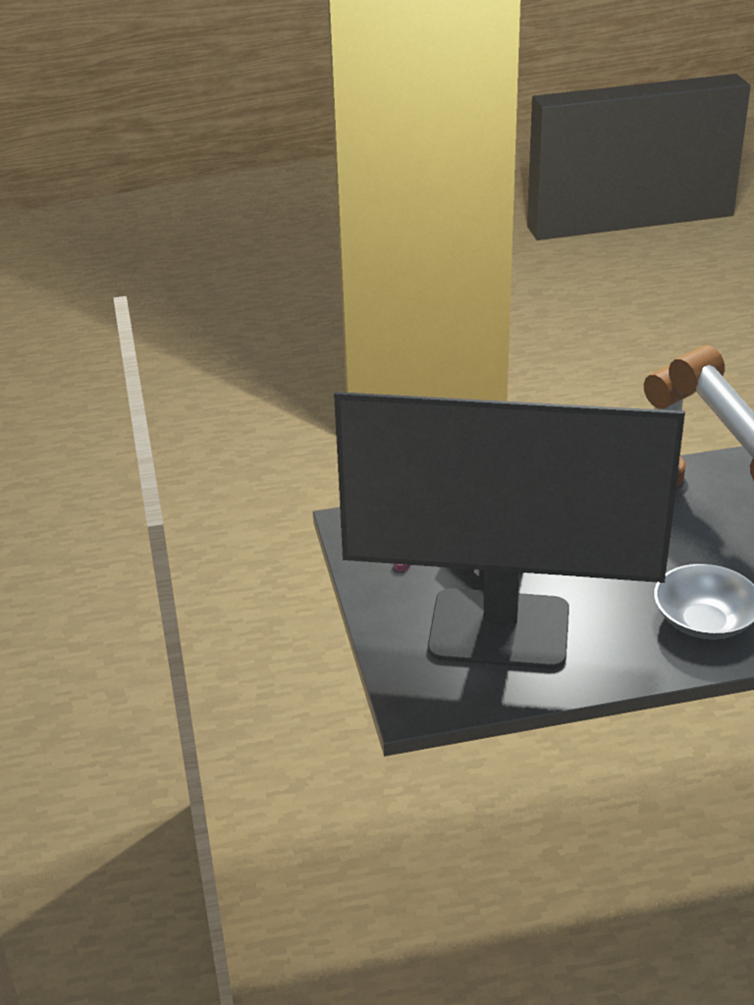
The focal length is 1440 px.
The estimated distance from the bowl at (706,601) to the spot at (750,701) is 0.92 m.
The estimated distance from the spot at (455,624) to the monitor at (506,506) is 0.25 m.
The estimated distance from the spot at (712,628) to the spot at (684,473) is 0.41 m.
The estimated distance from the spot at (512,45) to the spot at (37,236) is 2.30 m.
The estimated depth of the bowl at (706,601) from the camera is 2.37 m.
